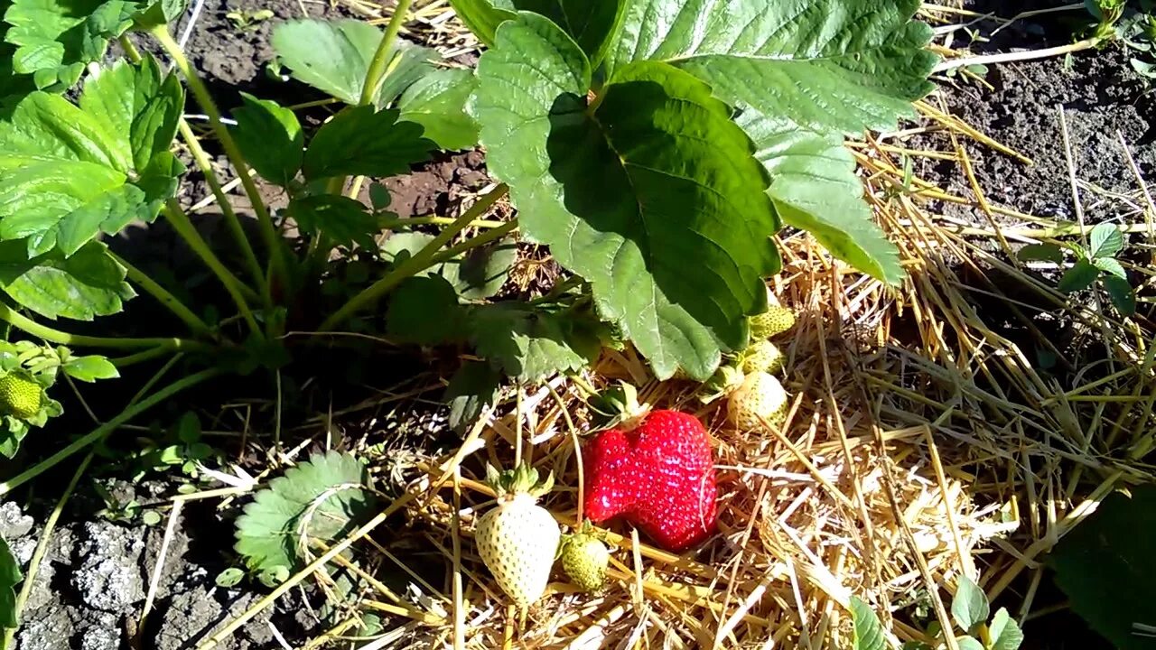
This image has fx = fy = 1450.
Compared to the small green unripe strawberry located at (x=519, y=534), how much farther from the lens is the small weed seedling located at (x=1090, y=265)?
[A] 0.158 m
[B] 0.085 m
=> B
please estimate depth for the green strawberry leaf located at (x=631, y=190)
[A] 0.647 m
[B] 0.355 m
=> B
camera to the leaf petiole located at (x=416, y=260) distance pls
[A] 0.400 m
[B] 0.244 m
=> A
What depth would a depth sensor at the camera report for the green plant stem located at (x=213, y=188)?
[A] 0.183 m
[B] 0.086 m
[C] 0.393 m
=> C
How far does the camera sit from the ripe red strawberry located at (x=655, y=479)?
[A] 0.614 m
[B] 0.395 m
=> B
